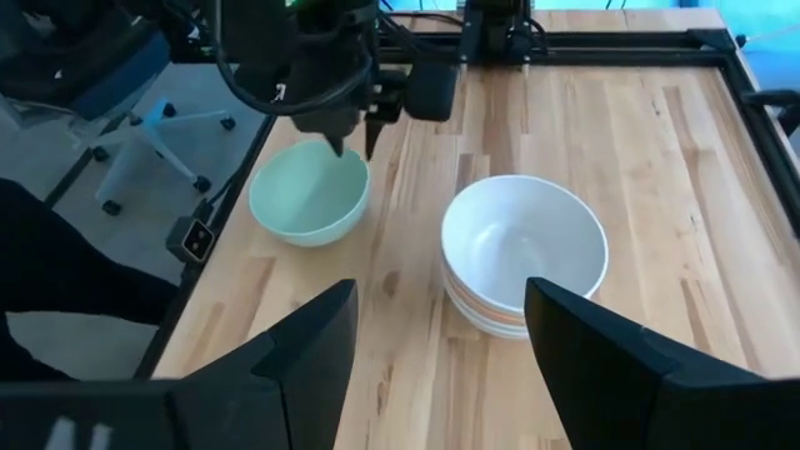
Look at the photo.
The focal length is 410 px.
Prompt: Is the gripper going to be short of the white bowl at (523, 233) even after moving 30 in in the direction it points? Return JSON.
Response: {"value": false}

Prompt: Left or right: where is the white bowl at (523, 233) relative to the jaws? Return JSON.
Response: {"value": "right"}

